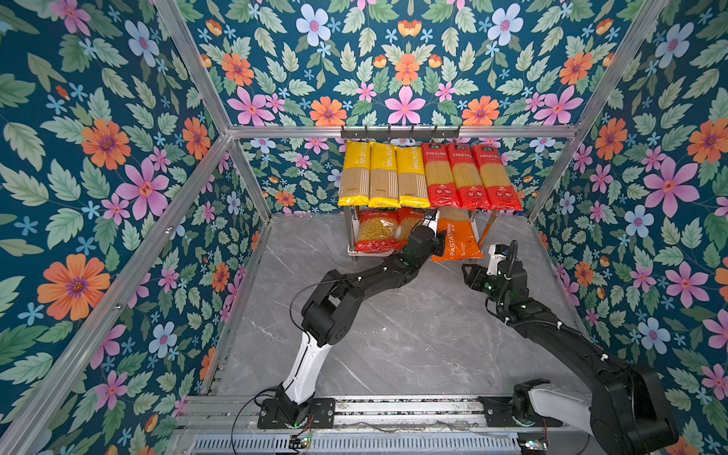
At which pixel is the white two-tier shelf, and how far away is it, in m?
(351, 251), 1.030 m
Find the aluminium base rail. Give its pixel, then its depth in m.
(466, 415), 0.765 m
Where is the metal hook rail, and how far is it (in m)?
(412, 134), 0.933 m
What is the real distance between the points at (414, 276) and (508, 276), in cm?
23.4
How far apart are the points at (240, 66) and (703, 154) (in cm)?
116.4
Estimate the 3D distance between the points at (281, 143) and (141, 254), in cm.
56.4
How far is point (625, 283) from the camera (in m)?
0.801
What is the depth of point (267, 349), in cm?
87.9
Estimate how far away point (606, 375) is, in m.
0.433
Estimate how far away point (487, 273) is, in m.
0.775
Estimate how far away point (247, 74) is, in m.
0.819
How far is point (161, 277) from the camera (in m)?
0.714
